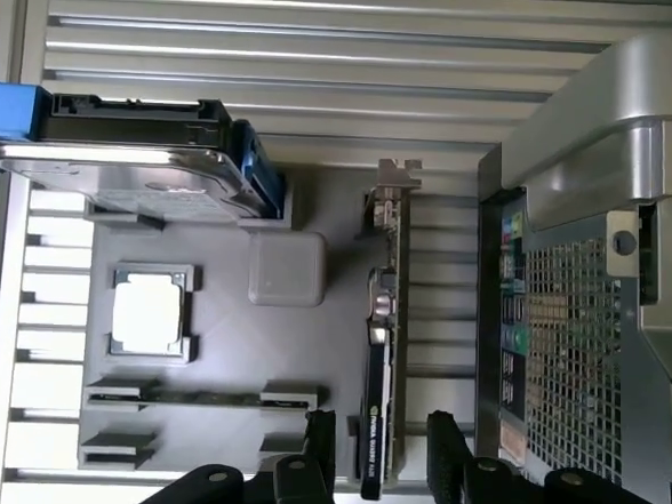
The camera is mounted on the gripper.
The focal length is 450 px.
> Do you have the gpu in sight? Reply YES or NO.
YES
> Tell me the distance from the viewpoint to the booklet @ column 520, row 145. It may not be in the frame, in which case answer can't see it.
can't see it
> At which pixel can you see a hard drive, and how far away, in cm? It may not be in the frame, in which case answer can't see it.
column 129, row 175, 18.7 cm
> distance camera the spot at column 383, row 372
Roughly 22.9 cm
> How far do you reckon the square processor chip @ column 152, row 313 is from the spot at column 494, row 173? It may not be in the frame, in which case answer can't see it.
Roughly 23.7 cm
